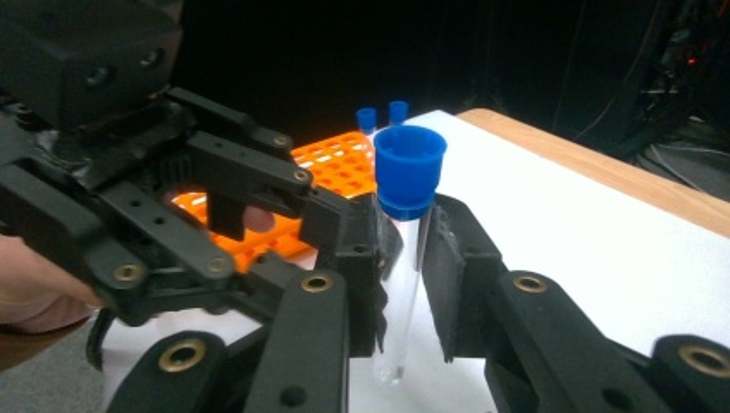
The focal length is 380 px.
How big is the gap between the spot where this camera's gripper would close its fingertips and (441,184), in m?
0.338

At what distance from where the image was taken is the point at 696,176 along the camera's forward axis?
1.452 metres

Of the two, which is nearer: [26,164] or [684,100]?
[26,164]

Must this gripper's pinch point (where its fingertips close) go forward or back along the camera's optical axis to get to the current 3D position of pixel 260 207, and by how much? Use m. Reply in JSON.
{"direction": "forward", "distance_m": 0.049}

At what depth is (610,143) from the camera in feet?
4.674

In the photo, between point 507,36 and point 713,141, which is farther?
point 713,141

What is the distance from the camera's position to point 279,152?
0.533 feet

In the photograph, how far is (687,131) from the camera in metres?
1.701

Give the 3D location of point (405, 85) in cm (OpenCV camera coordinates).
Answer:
(15.3, -44.8, 138.8)

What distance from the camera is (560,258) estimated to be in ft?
1.085

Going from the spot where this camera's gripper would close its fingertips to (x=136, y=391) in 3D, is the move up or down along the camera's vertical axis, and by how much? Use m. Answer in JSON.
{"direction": "down", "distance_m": 0.018}

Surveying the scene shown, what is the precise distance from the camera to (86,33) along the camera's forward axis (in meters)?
0.118

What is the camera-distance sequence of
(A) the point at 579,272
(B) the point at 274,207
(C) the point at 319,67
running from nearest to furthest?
1. (B) the point at 274,207
2. (A) the point at 579,272
3. (C) the point at 319,67

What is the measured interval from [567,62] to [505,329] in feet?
5.045

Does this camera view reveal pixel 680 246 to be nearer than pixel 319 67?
Yes

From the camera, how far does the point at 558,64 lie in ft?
4.411

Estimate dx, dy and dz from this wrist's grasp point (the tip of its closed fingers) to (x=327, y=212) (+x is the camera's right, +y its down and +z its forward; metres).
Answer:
(-0.023, -0.004, 0.034)

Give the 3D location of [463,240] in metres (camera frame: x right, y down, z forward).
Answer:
(0.020, 0.007, 0.076)

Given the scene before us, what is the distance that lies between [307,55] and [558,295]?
3.786 feet

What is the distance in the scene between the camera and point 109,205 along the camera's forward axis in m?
0.117

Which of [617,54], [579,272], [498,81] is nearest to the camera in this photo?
[579,272]

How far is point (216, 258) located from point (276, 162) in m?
0.052

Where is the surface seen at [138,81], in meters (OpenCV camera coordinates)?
(-0.087, -0.048, 0.143)

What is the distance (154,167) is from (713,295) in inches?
15.29

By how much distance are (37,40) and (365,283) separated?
0.118 m

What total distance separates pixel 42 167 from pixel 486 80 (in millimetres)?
1592

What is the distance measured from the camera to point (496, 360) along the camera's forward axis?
7.2cm
